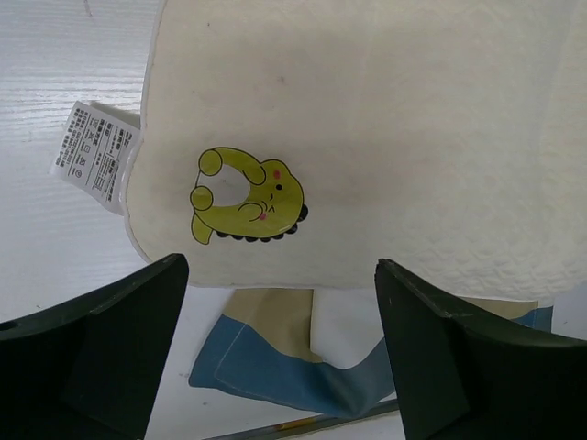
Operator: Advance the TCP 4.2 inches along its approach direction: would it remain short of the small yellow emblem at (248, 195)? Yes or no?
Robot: no
